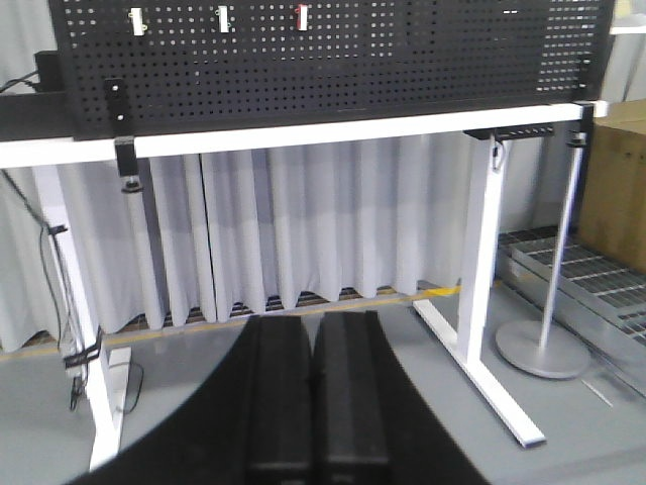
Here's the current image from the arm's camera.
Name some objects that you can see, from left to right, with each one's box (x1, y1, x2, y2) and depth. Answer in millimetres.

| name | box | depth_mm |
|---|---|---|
| white curtain | [0, 0, 646, 351] | 1600 |
| metal stand | [32, 166, 131, 470] | 1233 |
| black pegboard | [49, 0, 614, 138] | 805 |
| metal stand | [414, 134, 545, 448] | 1510 |
| metal stand | [496, 133, 590, 379] | 1573 |
| gray wire rack | [500, 228, 646, 346] | 1560 |
| cardboard box | [578, 100, 646, 273] | 1702 |

